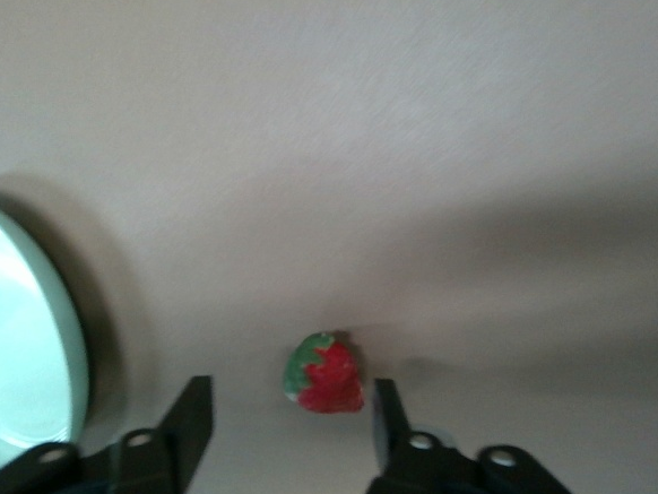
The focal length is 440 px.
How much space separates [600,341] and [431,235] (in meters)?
0.066

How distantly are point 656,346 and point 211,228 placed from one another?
17.6 centimetres

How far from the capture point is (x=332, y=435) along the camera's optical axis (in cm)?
19.8

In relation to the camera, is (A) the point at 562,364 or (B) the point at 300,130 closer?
(A) the point at 562,364

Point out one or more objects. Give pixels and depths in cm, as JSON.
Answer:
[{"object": "berry", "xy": [323, 374], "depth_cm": 17.2}]

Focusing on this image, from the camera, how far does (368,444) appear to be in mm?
192

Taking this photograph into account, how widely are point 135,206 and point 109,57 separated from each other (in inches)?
2.89

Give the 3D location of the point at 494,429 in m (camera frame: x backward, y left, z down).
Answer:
(-0.168, -0.063, 0.069)

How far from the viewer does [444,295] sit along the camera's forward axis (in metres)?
0.165

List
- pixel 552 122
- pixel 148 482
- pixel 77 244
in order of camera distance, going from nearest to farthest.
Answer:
1. pixel 148 482
2. pixel 552 122
3. pixel 77 244

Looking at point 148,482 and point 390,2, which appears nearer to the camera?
point 148,482

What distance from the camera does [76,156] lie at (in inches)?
9.09

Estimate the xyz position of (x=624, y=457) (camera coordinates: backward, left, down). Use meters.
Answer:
(-0.151, -0.101, 0.072)

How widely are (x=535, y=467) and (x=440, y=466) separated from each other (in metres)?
0.022

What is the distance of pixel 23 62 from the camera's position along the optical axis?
0.234 m

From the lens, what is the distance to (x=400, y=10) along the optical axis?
0.499 ft

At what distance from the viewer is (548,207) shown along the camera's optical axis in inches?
5.74

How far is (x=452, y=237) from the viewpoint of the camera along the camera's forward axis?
0.160 meters
